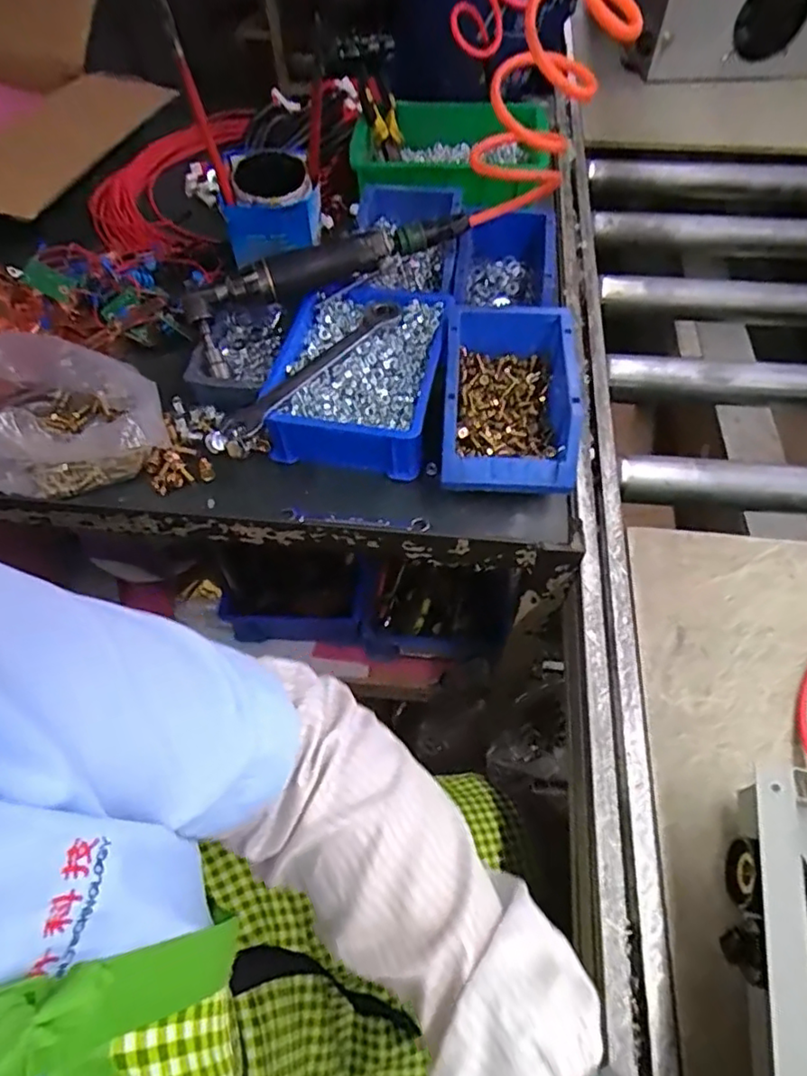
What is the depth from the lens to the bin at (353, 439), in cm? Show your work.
Edges: (364, 285), (336, 468)
Physical span across the view ≈ 17.8 cm
Apparent span = √((364 − 336)² + (468 − 285)²) = 185 px
Focal length ≈ 620 px
Distance from the camera = focal length × physical span / apparent span = 620 × 17.8 / 185 = 59.7 cm
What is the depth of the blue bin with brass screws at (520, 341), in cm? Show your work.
Edges: (512, 307), (512, 493)
Physical span across the view ≈ 16.9 cm
Apparent span = 493 − 307 = 186 px
Distance from the camera = focal length × physical span / apparent span = 620 × 16.9 / 186 = 56.3 cm
